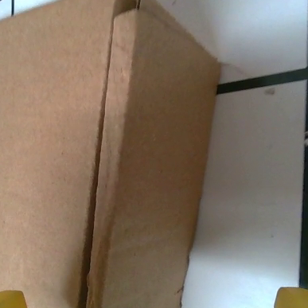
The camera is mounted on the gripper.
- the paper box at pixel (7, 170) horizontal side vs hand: left
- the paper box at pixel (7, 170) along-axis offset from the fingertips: 48 mm
